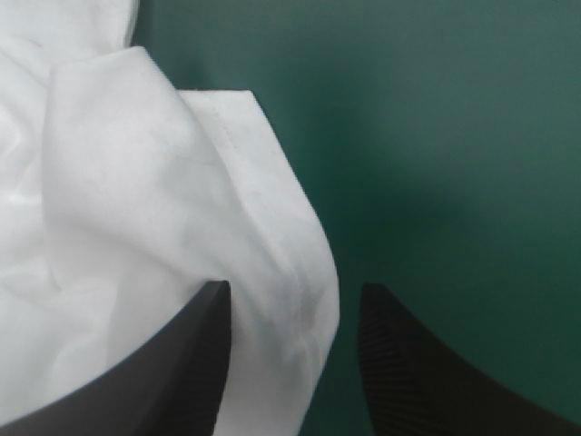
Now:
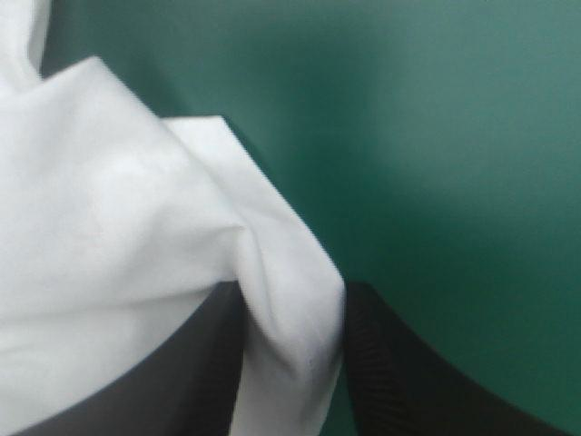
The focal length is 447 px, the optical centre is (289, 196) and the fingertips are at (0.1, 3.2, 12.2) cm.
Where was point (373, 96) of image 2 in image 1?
[368, 87]
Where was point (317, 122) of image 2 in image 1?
[323, 104]
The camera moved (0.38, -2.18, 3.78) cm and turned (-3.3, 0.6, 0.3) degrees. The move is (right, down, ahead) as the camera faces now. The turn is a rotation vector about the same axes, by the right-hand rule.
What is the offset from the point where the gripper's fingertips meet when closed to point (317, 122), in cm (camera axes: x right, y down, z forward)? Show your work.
Match in image 1: (323, 104)
Lens distortion: small
Without the rotation = (323, 104) rotated by (3.3, -0.6, -0.3) degrees = (318, 77)
Shift in y = 77 − 122 = -45 px
Pixels from centre = 77 − 196 = -119 px
Depth = (focal length × move down − pixels from centre × move ahead) ÷ shift = (447 × (-2.18) − (-119) × 3.78) ÷ (-45) = (-974.46 − (-449.82)) ÷ (-45) = -524.64 ÷ (-45) = 11.7 cm
Right of the camera = (x − centre x) × depth ÷ focal length = (317 − 289) × 11.7 ÷ 447 = 0.7 cm
Down from the camera = (y − centre y) × depth ÷ focal length = (122 − 196) × 11.7 ÷ 447 = -1.9 cm
Offset = (right, down, depth) − fingertips = (0.7, -1.9, 11.7) − (0.1, 3.2, 12.2) = (0.6, -5.1, -0.5) cm
Between the fingers? no
